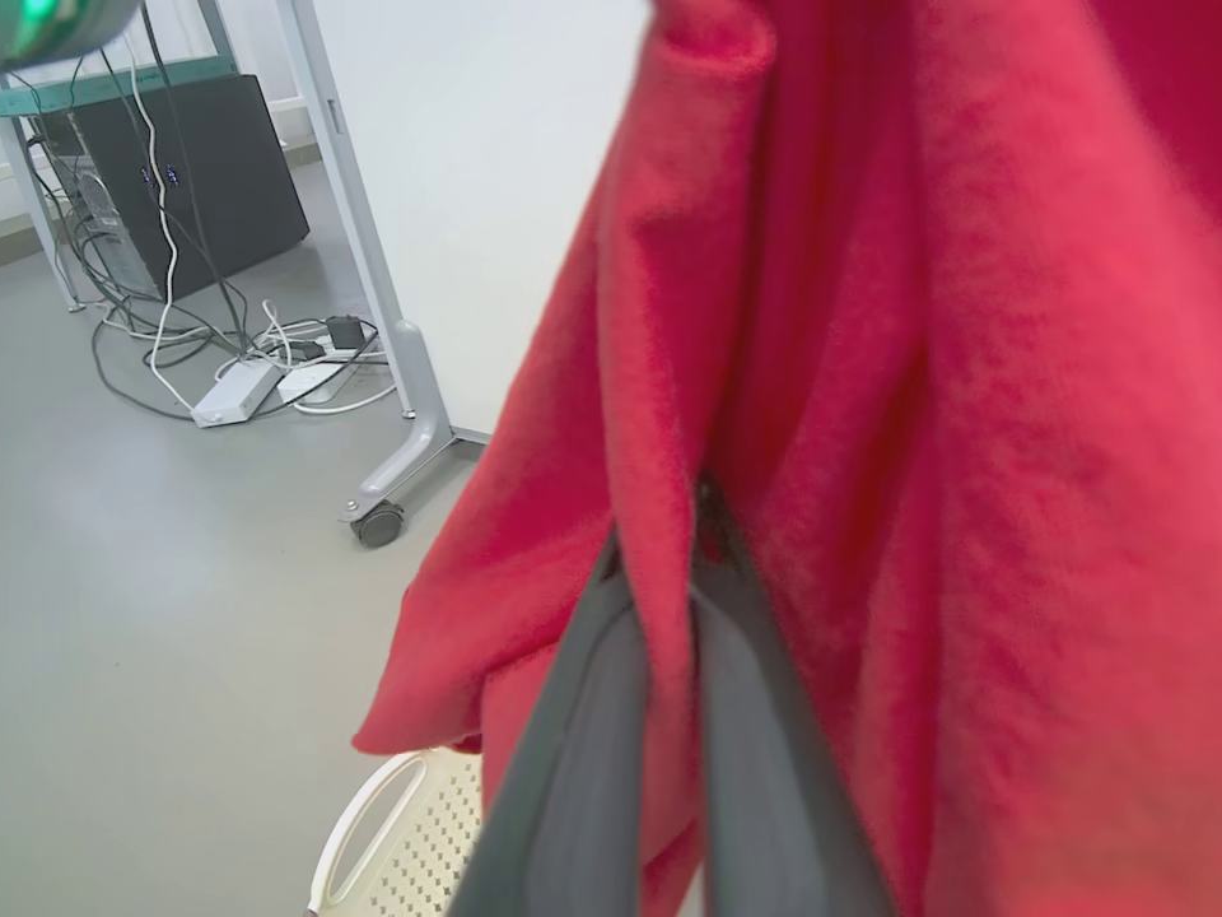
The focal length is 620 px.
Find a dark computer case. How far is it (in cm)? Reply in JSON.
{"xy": [251, 212], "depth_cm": 172.1}
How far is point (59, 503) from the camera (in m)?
0.929
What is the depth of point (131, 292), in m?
1.537
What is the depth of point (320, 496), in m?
0.923
